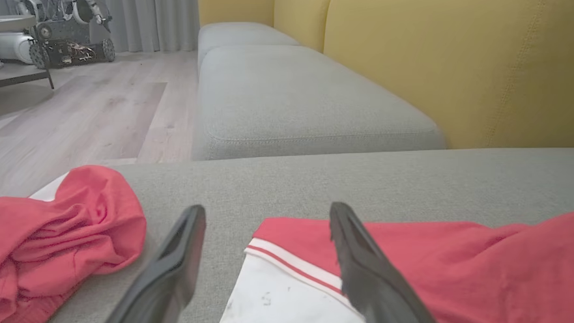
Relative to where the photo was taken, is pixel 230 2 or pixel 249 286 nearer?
pixel 249 286

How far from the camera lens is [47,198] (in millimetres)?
307

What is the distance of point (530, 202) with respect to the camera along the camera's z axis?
14.95 inches

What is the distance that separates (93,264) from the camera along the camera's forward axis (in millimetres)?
234

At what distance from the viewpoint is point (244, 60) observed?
3.782 ft

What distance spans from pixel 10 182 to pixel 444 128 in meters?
1.404

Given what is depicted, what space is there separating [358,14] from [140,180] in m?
1.140

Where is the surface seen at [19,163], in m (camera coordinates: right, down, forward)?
(-1.057, 0.003, 1.169)

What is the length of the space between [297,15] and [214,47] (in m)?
0.675

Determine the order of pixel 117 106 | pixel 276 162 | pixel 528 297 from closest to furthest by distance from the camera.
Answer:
1. pixel 528 297
2. pixel 276 162
3. pixel 117 106

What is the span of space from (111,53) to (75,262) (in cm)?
331.8

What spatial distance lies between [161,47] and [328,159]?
141.69 inches

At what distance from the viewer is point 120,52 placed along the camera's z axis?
11.124 ft

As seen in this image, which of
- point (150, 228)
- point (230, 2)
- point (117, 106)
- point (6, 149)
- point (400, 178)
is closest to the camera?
point (150, 228)

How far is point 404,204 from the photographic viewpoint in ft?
1.200

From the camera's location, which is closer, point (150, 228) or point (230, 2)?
point (150, 228)

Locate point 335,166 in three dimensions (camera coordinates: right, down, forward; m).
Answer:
(0.068, 0.007, 0.459)

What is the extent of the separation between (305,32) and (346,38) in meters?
0.590

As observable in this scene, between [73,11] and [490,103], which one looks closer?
[490,103]

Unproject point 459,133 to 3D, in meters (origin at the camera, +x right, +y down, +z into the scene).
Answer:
(0.400, -0.065, 0.765)

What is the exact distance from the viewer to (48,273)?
0.721ft

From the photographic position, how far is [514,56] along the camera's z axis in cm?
64.5

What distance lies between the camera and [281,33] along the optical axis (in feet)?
6.924
